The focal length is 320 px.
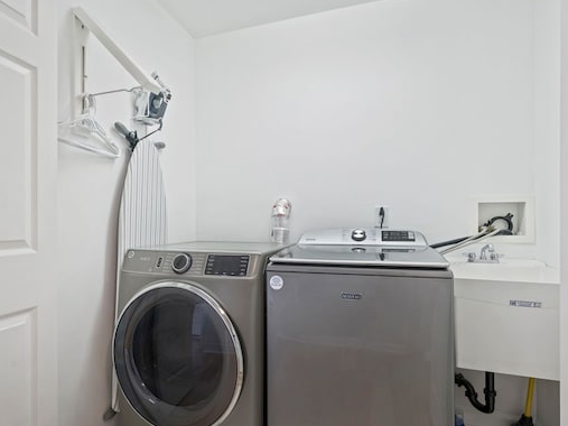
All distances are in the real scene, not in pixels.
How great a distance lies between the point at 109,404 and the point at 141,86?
1524 millimetres

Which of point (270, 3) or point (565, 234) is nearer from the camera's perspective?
point (565, 234)

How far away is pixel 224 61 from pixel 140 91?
846 millimetres

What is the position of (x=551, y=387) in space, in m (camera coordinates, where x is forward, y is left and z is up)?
(1.58, -1.27, -0.83)

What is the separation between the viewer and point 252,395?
1.26 metres

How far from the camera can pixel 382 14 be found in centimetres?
204

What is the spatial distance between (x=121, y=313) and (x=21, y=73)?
3.20 ft

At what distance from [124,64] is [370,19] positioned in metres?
1.49

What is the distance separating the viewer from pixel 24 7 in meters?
1.03

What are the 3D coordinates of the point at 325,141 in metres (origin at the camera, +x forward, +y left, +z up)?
(2.10, -0.26, 0.45)

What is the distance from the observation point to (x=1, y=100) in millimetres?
940

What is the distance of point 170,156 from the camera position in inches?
80.6

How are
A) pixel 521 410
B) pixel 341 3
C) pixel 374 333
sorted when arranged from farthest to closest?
pixel 341 3
pixel 521 410
pixel 374 333

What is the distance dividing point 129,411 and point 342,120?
1952 millimetres

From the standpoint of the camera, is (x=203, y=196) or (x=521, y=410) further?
(x=203, y=196)

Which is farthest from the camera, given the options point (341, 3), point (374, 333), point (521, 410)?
point (341, 3)

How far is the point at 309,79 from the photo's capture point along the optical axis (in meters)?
2.15

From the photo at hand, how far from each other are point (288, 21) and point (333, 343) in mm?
2026

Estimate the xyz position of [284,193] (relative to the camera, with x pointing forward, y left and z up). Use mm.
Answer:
(2160, 5, 129)

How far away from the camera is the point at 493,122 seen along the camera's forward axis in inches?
72.8

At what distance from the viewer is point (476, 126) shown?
1871 millimetres

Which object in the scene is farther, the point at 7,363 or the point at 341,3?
the point at 341,3

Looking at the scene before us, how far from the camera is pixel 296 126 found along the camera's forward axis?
84.9 inches
